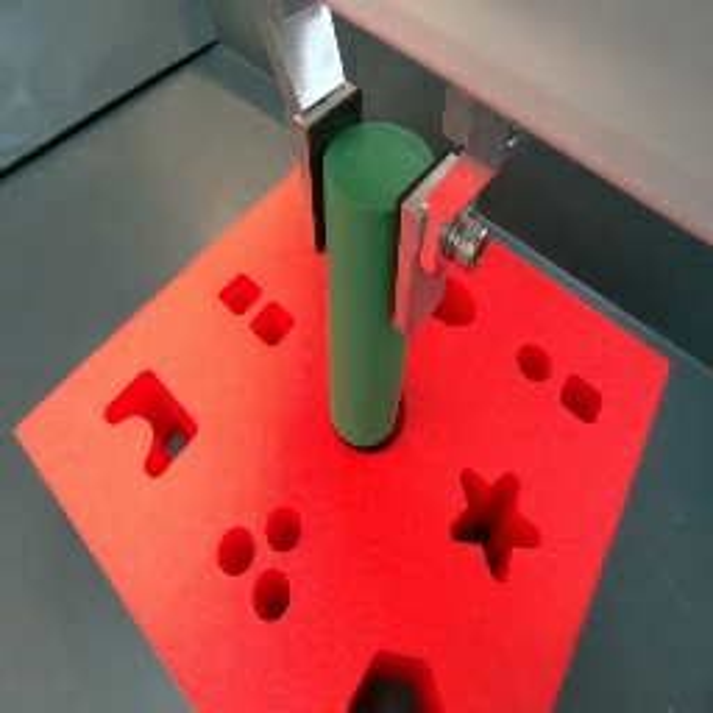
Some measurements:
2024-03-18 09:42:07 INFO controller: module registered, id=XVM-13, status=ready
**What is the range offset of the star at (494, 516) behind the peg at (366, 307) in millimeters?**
Behind the peg at (366, 307), at a greater camera distance, sits the star at (494, 516), by 73 millimetres.

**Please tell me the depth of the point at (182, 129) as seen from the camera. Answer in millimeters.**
The camera is separated from the point at (182, 129) by 393 millimetres.

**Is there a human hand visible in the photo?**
No, there is no human hand visible in the photo.

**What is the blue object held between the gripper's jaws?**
The held object is green, not blue; it is a cylinder.

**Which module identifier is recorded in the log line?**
XVM-13

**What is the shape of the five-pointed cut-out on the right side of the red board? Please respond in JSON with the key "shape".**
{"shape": "star"}

